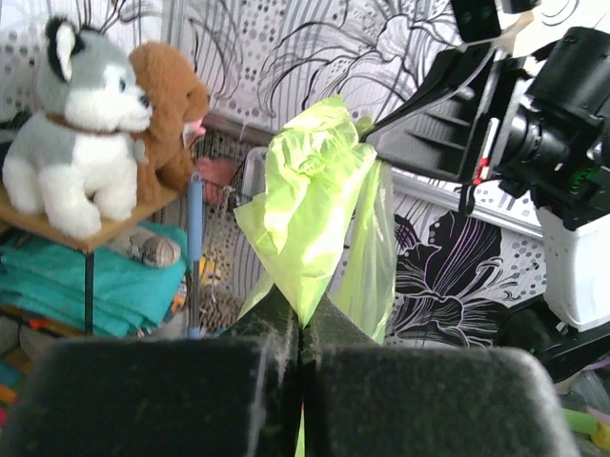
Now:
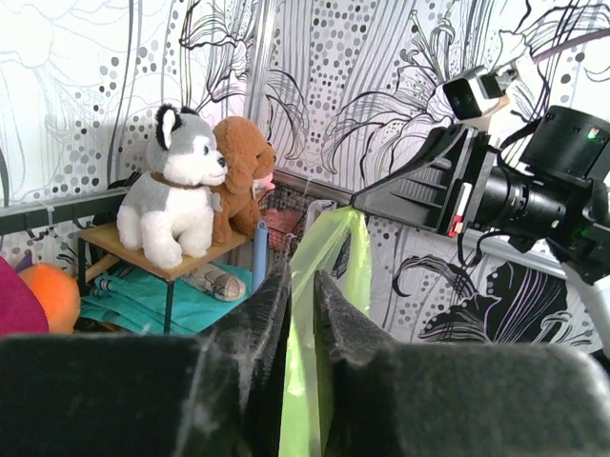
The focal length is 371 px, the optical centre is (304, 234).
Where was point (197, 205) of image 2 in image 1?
[115, 156]
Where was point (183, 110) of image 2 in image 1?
[84, 29]
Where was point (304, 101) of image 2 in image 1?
[236, 29]
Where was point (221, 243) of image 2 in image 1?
[149, 201]
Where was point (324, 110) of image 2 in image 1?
[260, 42]
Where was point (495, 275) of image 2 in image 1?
[437, 225]
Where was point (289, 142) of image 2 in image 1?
[219, 78]
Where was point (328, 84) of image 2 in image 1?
[264, 9]
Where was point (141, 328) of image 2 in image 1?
[55, 310]
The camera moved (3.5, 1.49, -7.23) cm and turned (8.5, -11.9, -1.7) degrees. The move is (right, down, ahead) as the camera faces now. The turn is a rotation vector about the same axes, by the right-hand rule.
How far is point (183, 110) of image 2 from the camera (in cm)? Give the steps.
In image 1: (84, 29)
Lens distortion: small
Without the rotation = (84, 29) rotated by (-8.5, 11.9, 1.7) degrees = (192, 106)
Shift in x = 192 - 183 = 9 px, too small to triangulate
Depth ≈ 57.6 cm
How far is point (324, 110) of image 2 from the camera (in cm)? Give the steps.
In image 1: (260, 42)
Lens distortion: small
Without the rotation = (260, 42) rotated by (-8.5, 11.9, 1.7) degrees = (342, 108)
Shift in x = 342 - 324 = 18 px
Pixels from centre = 342 - 304 = 38 px
Depth = (focal length × move right - pixels from centre × move ahead) / shift = (371 × 3.5 - 38 × (-7.23)) / 18 = (1298.5 - (-274.74)) / 18 = 1573.24 / 18 = 87.4 cm
